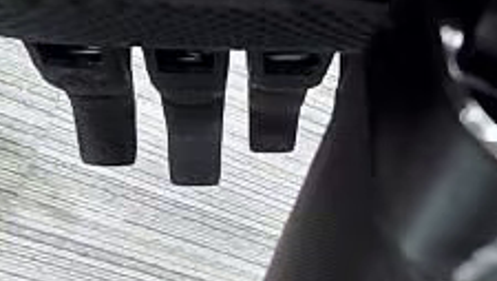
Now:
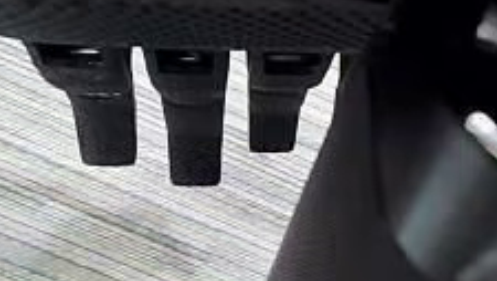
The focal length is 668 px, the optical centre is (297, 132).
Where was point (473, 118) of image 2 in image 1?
moved
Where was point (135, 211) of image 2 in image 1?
out of view
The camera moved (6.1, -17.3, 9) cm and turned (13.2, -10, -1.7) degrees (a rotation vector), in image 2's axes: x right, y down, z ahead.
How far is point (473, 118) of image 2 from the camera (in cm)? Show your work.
Match in image 1: it moved, so can't triangulate
Depth by eye ≈ 8.1 cm
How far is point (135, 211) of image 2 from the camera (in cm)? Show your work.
Match in image 1: out of view, so can't triangulate
Depth by eye ≈ 63.0 cm
